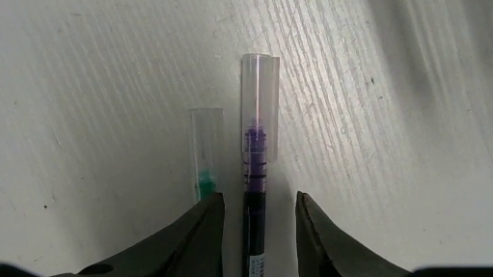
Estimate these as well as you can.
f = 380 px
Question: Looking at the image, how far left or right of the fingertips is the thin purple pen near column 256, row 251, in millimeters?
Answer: left: 2 mm

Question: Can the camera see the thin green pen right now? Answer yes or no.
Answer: yes

